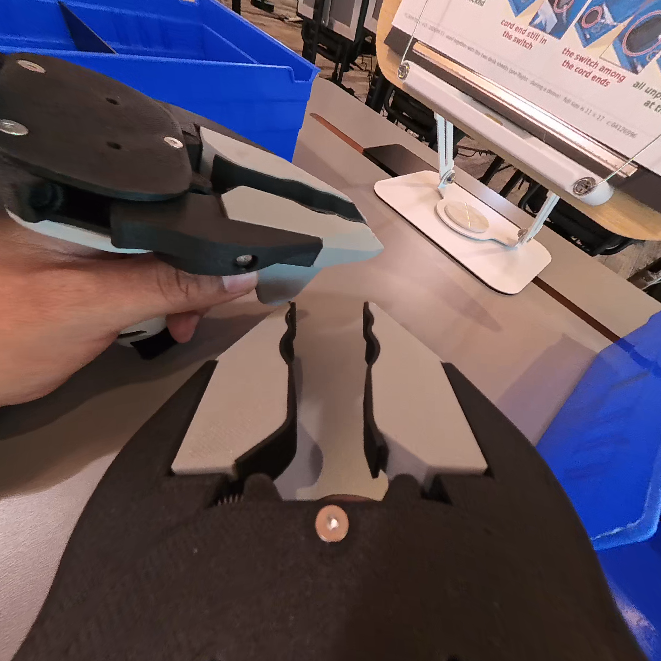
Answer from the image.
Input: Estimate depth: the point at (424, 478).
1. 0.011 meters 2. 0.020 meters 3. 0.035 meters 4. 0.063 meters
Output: 4. 0.063 meters
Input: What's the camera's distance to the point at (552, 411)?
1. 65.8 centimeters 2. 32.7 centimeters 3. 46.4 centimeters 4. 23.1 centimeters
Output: 4. 23.1 centimeters
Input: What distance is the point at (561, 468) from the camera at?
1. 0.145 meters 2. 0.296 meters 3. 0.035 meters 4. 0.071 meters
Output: 1. 0.145 meters
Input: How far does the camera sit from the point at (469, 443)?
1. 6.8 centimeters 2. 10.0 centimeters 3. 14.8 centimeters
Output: 1. 6.8 centimeters
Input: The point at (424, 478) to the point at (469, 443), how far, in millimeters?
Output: 15 millimeters
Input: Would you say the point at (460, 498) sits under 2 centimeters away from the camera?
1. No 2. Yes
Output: 1. No
